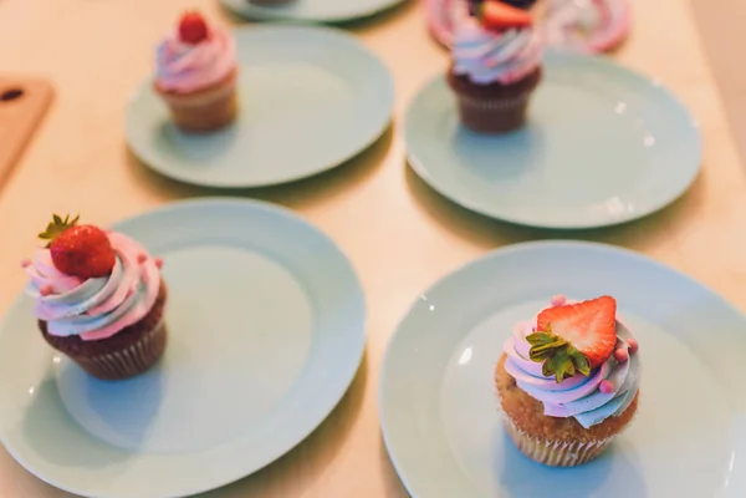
farther item, the pale blue plate near 561,150 vs the strawberry slice near 584,326	the pale blue plate
width (the chocolate cupcake near 98,299)	2.9 inches
the pale blue plate near 561,150 max extent	7.6 inches
range the pale blue plate near 561,150 to the chocolate cupcake near 98,299	12.8 inches
the chocolate cupcake near 98,299 distance from lens	22.4 inches
range the strawberry slice near 584,326 to the cupcake near 568,381	1.1 inches
breadth of the cupcake near 568,381	2.7 inches
